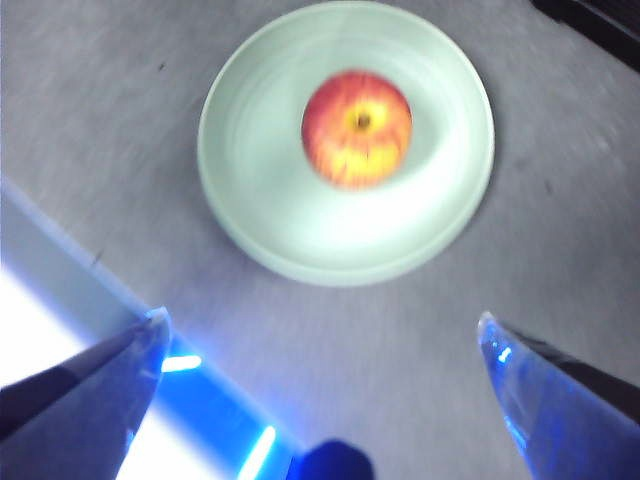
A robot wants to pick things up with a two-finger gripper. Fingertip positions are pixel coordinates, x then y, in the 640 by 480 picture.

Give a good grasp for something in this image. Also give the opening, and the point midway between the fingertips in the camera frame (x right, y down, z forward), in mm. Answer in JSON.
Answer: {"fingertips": [[289, 146], [426, 129]], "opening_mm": 88, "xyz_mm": [18, -64, 287]}

